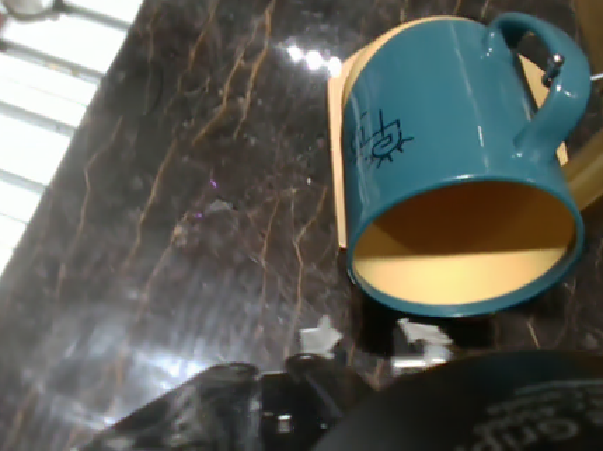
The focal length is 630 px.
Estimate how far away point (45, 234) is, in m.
0.400
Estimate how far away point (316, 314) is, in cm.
38.3
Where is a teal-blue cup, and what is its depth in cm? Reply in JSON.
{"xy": [466, 221], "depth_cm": 28.0}
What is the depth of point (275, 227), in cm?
40.2
